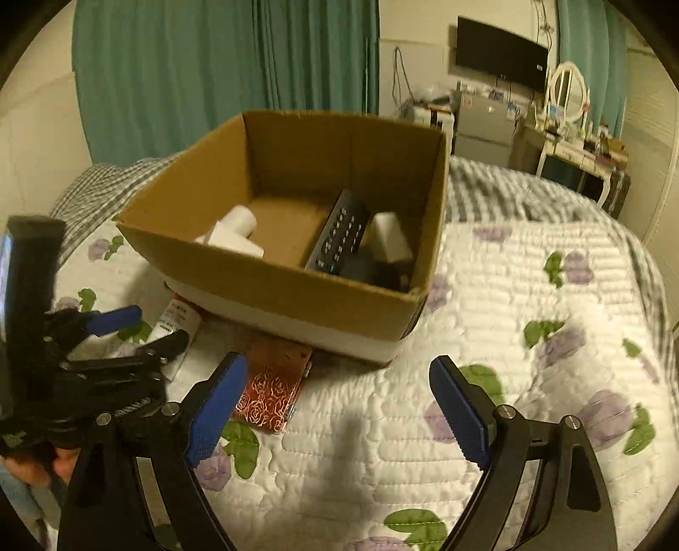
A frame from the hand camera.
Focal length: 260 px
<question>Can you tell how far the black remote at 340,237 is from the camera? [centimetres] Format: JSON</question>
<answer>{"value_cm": 22.7}</answer>
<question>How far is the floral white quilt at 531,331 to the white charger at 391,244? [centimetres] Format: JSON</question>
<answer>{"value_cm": 14.6}</answer>
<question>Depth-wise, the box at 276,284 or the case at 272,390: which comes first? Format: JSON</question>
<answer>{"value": "box"}</answer>
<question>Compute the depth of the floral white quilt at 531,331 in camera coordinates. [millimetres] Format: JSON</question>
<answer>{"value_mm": 179}</answer>
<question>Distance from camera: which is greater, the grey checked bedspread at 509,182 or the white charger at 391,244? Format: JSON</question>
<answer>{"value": "grey checked bedspread"}</answer>
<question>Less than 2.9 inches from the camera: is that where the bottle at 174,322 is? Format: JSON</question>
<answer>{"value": false}</answer>
